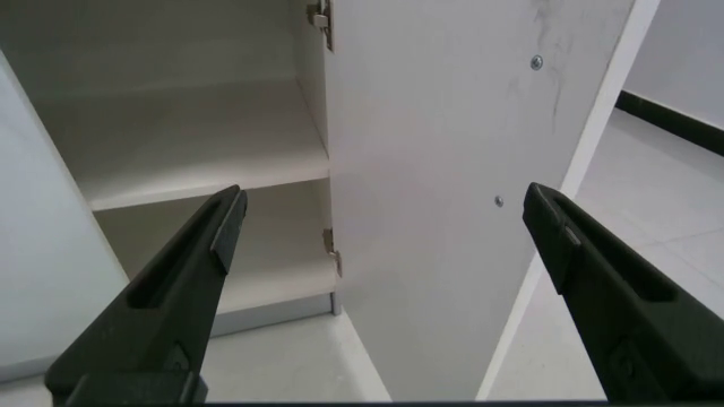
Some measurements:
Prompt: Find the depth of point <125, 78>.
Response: 33.9in

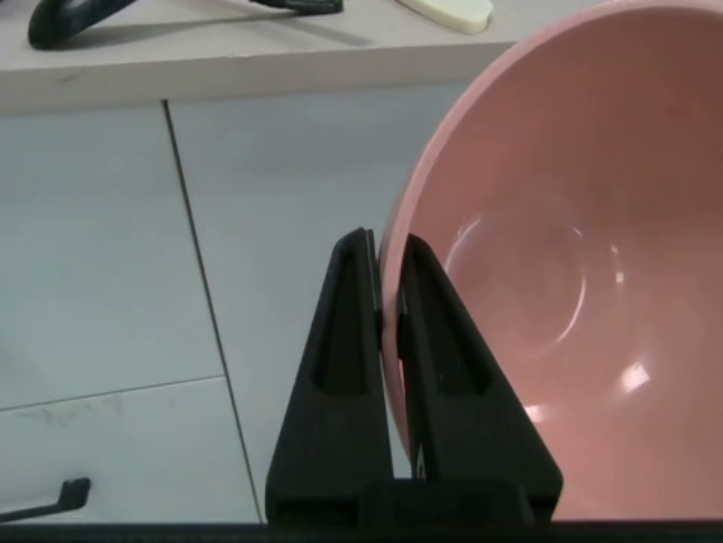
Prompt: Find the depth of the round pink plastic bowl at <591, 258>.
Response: 6.7in

